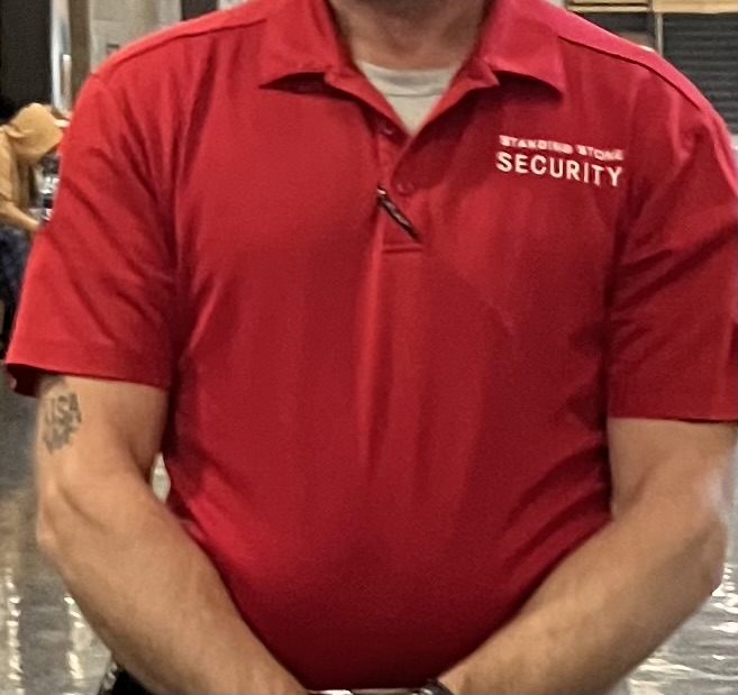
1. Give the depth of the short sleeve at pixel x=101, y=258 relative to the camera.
1.94 m
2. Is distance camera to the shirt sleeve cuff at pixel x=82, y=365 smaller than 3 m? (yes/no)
Yes
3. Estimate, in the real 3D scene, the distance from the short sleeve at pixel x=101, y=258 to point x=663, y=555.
0.51 m
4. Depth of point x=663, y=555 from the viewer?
1.94 m
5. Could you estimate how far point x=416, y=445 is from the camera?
1.92 m
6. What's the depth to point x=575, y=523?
1.98 m
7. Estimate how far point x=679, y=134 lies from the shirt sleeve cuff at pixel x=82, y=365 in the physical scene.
0.52 m
